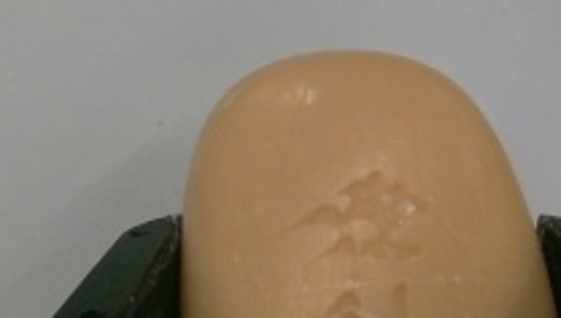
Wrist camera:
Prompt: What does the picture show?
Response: A smooth, tan, rounded object that looks like a bar of soap sits between two dark gripper fingers.

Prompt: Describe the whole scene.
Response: A shiny, tan object with a rounded end, probably a bar of soap, fills much of the view and has an uneven pattern marked into its surface. Dark gripper fingers are partly visible on either side of it. The background is a plain, pale grey surface.

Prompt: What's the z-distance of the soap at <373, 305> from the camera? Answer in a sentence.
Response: From the lens, the soap at <373, 305> is about 7 cm away.

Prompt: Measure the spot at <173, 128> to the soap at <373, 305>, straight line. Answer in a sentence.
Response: From the spot at <173, 128> to the soap at <373, 305> it is 12 cm.

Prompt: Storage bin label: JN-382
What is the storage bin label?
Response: The storage bin label is JN-382.

